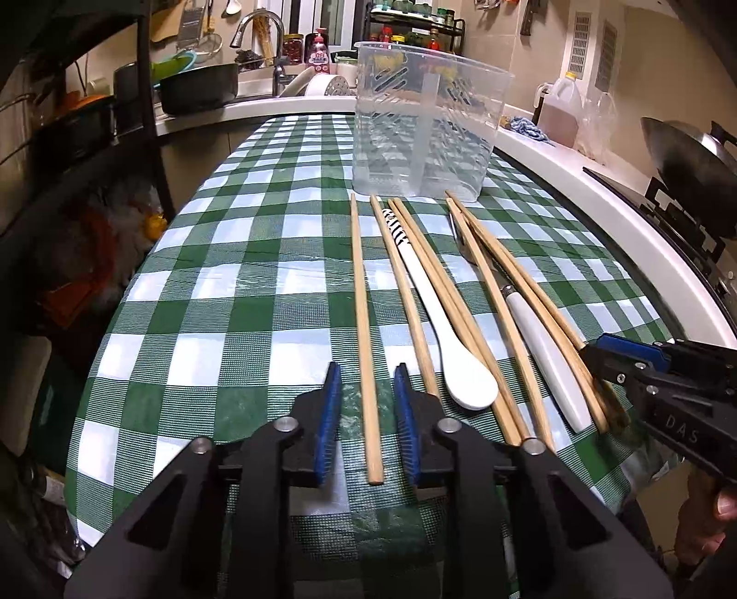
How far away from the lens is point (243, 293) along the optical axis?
0.16 meters

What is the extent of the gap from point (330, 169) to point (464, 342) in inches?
10.20

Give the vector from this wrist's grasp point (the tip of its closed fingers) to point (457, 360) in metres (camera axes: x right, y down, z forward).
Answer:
(0.043, -0.005, 0.001)

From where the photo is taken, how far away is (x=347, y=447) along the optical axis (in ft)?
0.35

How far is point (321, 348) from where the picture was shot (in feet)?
0.46

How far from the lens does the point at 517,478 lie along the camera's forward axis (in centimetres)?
6.0

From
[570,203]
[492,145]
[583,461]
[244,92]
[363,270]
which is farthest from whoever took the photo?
[244,92]

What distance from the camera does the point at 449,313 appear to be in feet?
0.52

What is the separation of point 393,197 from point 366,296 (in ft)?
0.48

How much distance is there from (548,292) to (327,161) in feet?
0.97

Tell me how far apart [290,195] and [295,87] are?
0.73 m

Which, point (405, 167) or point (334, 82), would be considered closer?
point (405, 167)

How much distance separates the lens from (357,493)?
0.302 ft

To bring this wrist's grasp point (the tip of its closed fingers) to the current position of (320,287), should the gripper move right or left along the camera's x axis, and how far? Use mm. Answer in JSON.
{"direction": "left", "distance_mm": 29}

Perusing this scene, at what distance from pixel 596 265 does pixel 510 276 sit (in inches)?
5.79

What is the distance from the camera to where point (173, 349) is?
12.6cm

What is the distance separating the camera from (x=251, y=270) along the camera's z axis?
175 mm

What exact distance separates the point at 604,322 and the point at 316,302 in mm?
221

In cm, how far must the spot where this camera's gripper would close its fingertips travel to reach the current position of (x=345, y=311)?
4.1

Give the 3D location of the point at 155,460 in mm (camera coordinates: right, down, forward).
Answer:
(-96, 72, 84)

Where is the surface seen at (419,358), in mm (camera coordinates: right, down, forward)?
(25, 29, 139)

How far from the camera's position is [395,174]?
0.840ft

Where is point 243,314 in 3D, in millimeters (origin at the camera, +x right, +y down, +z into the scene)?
(-71, 9, 150)

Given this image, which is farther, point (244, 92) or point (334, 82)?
point (244, 92)

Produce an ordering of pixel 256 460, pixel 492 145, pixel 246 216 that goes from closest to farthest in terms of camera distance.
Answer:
pixel 256 460
pixel 246 216
pixel 492 145

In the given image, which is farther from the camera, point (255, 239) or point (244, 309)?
point (255, 239)

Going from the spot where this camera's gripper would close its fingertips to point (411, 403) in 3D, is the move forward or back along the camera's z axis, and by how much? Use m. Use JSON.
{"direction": "back", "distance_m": 0.037}
